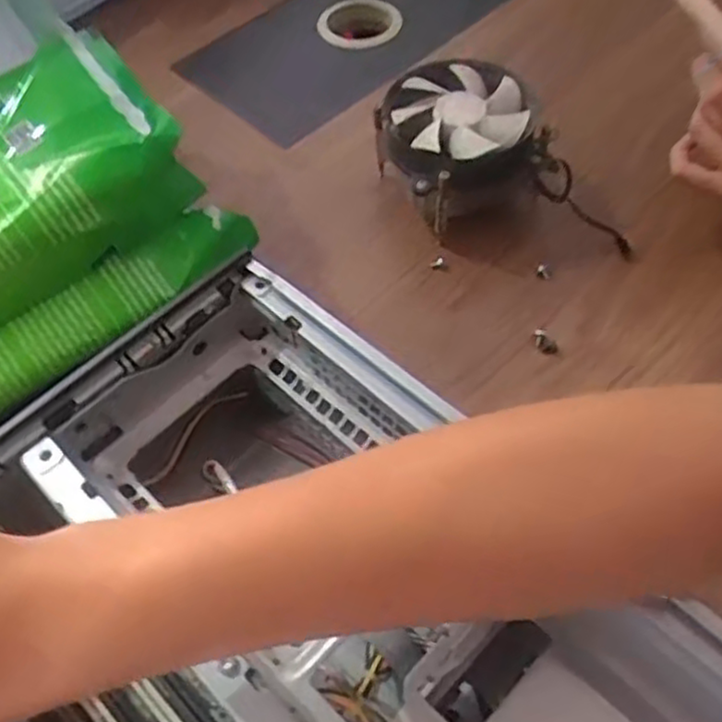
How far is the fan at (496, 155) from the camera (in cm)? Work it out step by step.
Endpoints: (376, 109), (631, 255)
True size ≈ 19.2 cm
Apparent size = √((631 - 376)² + (255 - 109)²) = 294 px
Focal length ≈ 730 px
Depth = focal length × true size / apparent size = 730 × 19.2 / 294 = 47.7 cm
